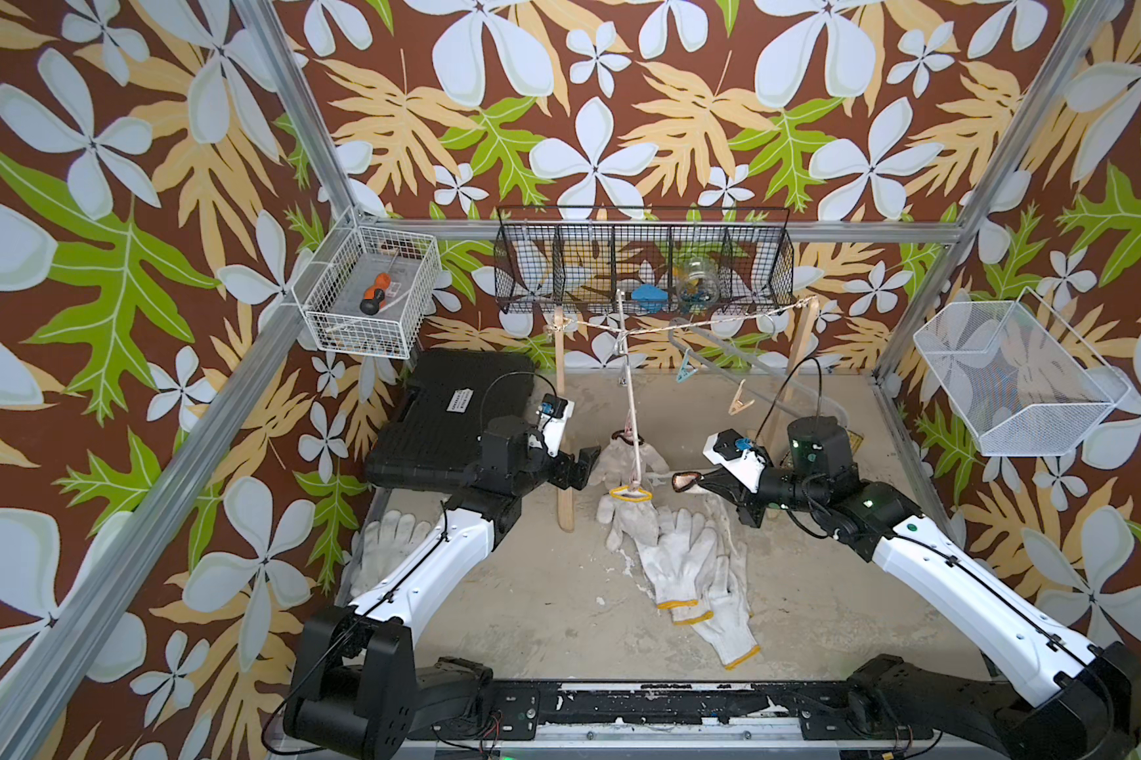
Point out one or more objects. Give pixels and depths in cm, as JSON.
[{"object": "orange black screwdriver", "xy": [375, 297], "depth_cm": 81.1}, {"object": "black plastic tool case", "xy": [434, 429], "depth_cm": 103.4}, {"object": "clear glass jar", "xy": [700, 288], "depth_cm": 100.2}, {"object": "blue object in basket", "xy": [647, 296], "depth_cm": 95.9}, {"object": "white mesh basket", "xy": [1021, 380], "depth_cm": 82.7}, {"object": "white wire basket", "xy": [369, 289], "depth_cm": 81.6}]
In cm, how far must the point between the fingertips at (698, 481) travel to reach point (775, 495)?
13.1
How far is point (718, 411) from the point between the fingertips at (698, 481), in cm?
14.7
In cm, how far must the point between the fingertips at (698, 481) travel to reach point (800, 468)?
17.6
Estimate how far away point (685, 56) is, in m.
0.74
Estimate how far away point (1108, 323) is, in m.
0.68
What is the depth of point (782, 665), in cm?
80.9
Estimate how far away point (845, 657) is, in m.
0.81
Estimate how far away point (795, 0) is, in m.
0.69
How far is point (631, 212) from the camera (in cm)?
93.6
